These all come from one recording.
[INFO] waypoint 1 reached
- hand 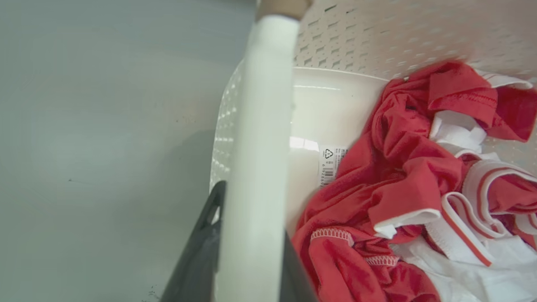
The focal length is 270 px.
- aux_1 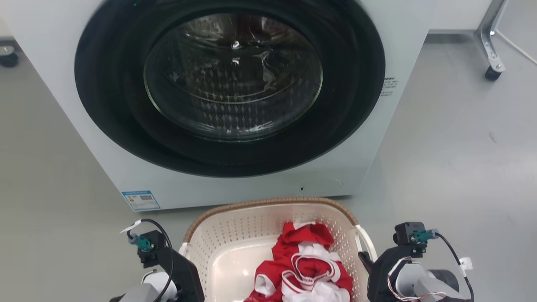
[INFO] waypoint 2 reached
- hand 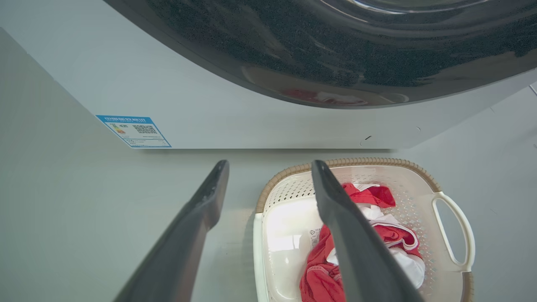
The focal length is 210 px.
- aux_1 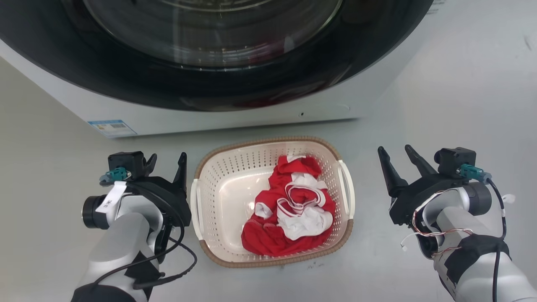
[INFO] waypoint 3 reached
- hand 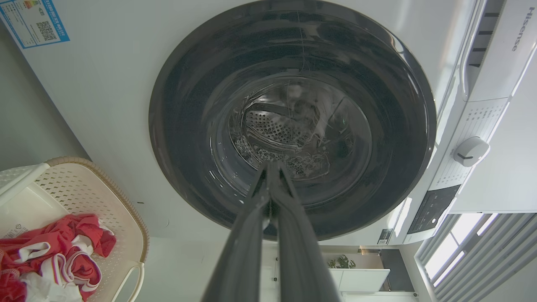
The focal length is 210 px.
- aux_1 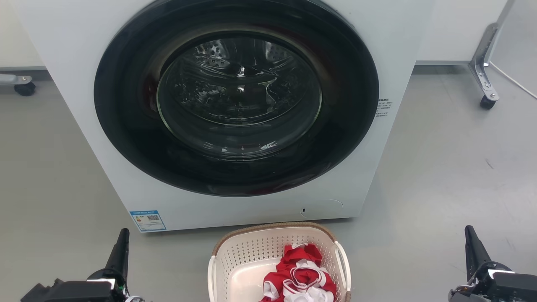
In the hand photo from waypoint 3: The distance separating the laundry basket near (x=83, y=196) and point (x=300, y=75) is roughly 48.5 centimeters.
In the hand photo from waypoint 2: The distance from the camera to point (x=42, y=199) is 29.9 centimeters.
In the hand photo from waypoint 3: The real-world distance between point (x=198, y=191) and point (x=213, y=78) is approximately 25.2 centimeters.
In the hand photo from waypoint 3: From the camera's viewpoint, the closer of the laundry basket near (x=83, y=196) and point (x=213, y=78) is point (x=213, y=78).
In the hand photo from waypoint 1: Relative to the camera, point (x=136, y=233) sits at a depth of 33.9 centimeters.
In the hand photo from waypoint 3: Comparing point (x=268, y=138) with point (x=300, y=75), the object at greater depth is point (x=268, y=138).
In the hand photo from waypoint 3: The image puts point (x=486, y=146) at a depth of 35.4 centimeters.
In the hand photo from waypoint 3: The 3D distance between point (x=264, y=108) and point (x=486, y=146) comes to 41.5 centimeters.
